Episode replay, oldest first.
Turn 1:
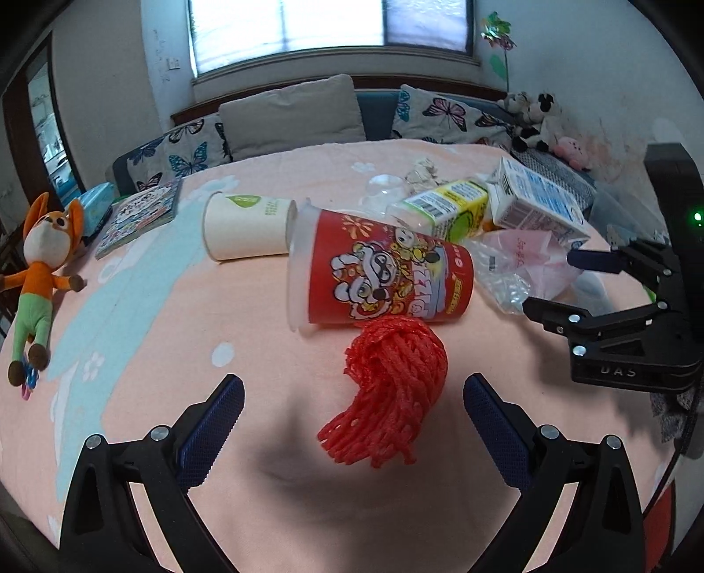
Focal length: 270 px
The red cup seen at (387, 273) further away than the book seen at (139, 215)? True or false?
False
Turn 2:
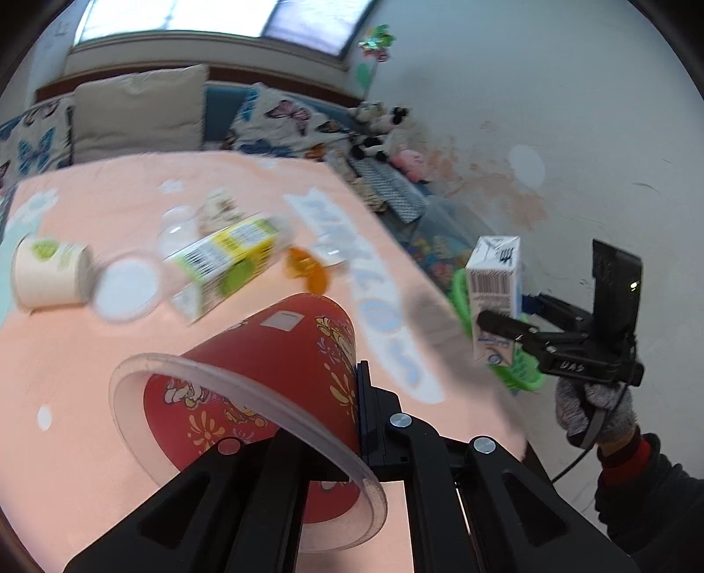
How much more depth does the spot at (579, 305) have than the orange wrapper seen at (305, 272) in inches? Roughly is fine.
19 in
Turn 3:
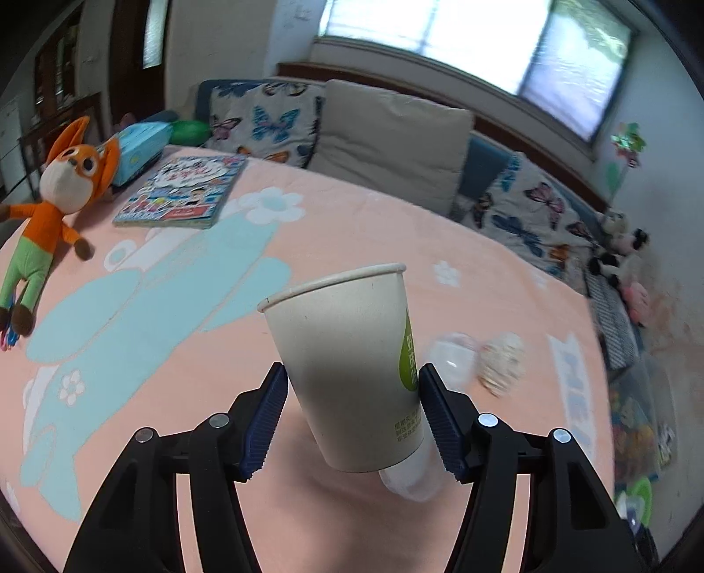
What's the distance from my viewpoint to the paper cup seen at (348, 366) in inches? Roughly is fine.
4 in
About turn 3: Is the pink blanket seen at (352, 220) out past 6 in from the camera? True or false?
True
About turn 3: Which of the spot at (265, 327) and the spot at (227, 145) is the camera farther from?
The spot at (227, 145)
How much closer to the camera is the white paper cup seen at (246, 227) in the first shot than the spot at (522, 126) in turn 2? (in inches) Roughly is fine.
23 in
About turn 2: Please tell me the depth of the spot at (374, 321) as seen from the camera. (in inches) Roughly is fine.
12 in
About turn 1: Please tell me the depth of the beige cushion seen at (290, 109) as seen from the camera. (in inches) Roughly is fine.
35 in
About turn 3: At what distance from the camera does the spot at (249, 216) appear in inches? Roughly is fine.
13 in
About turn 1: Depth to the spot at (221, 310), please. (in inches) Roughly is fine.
9 in
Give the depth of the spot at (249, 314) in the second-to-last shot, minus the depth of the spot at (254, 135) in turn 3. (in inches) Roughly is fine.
-26 in
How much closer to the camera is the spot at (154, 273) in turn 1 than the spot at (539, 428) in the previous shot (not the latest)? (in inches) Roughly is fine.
26 in
